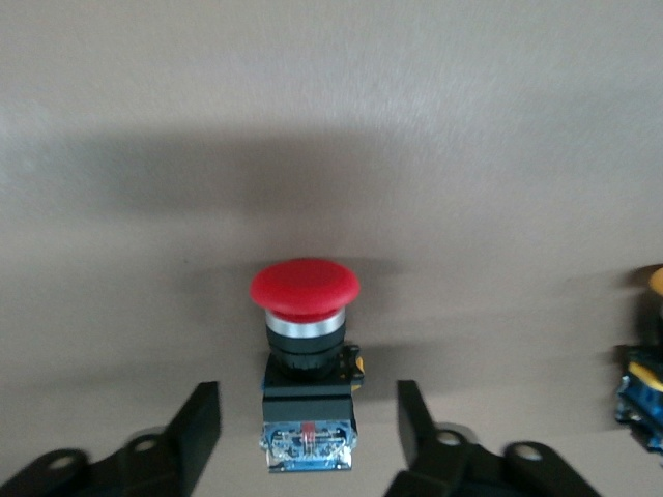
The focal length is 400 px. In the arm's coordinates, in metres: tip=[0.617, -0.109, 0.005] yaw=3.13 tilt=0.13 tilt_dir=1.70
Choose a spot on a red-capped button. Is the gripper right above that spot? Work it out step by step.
Red-capped button: pixel (307, 357)
Spot straight below the gripper: (307, 396)
Error right in the image ≈ 0.001 m
Error up in the image ≈ 0.028 m
Image right, in the arm's axes = (cos(yaw), sin(yaw)) = (cos(3.13), sin(3.13)) = (-1.000, 0.012)
Image up, in the arm's axes = (-sin(yaw), cos(yaw)) = (-0.012, -1.000)
Move = error right · image right + error up · image up = 0.001 · (-1.000, 0.012) + 0.028 · (-0.012, -1.000) = (-0.001, -0.028) m
Target = tip + move = (0.617, -0.109) + (-0.001, -0.028) = (0.616, -0.137) m
Distance to move = √((-0.001)² + (-0.028)²) = 0.028 m
Lined up (within 0.02 m)? 0.028 ≥ 0.02, so no
